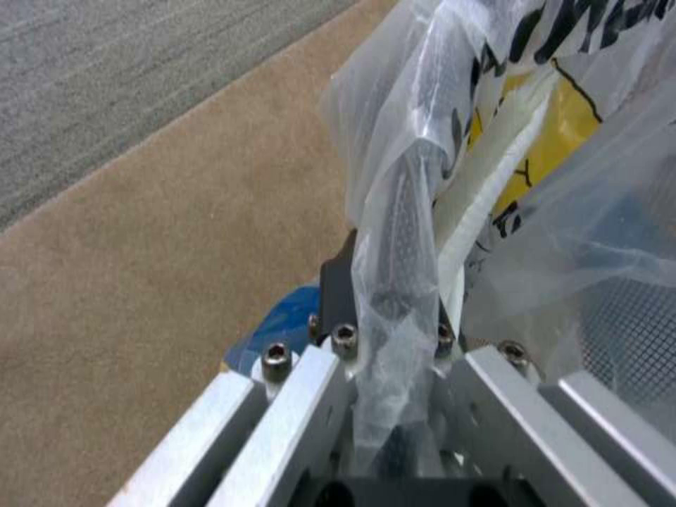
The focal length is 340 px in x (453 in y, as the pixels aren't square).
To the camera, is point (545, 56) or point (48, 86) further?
point (48, 86)

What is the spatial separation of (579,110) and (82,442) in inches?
20.05

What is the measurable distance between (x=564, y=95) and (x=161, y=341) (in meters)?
0.467

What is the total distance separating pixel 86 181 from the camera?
499mm

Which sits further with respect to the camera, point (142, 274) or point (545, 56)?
point (142, 274)

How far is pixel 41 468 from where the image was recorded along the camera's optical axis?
37.2 centimetres

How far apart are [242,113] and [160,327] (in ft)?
1.050

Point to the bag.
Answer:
(394, 232)

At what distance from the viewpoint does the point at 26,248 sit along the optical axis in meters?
0.446

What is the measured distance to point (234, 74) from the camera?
2.148 ft

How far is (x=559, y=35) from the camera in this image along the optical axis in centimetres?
11.2

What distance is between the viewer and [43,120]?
1.707 ft

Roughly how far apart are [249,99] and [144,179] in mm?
219

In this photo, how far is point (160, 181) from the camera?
532 mm

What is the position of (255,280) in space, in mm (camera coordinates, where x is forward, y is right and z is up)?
(515, -123, -28)

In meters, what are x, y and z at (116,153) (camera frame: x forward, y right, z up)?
(0.534, -0.345, 0.120)

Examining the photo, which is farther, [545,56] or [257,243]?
[257,243]

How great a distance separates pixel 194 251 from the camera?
0.506 m
